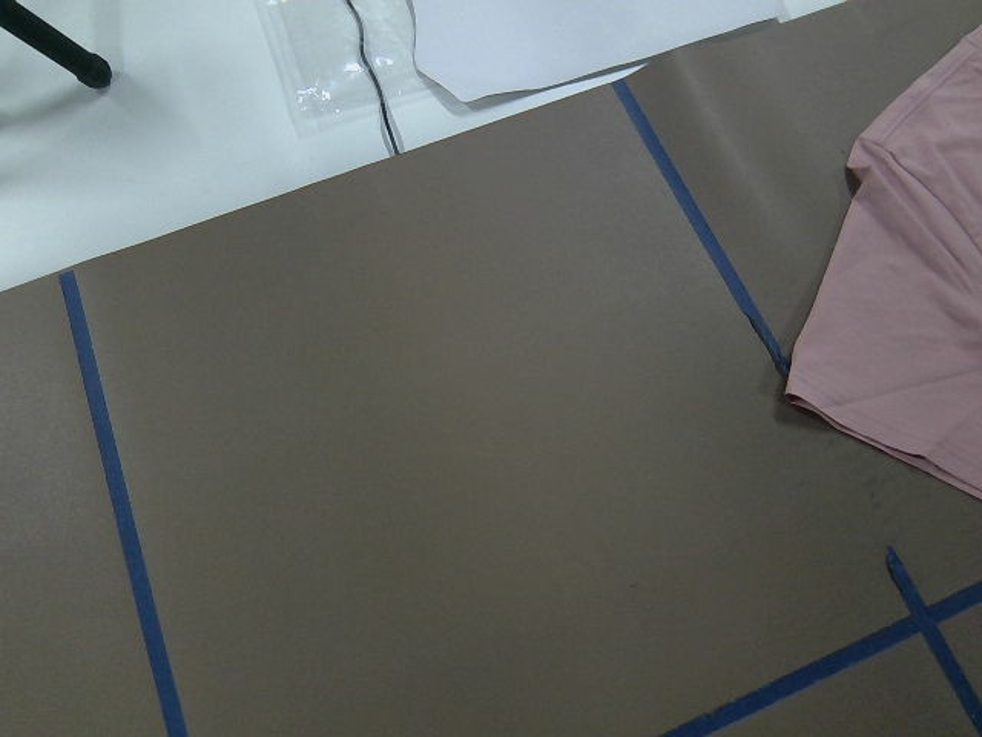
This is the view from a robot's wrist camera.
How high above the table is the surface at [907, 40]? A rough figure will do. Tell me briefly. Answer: It's 0 inches up.
